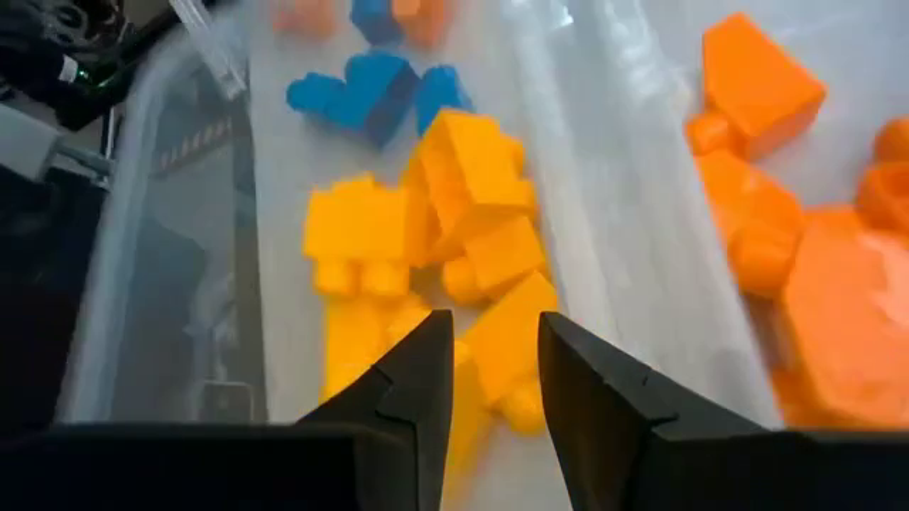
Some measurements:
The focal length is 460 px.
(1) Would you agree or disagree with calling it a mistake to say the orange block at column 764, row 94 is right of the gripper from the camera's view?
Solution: Disagree.
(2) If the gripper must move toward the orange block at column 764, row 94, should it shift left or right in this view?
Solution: Right.
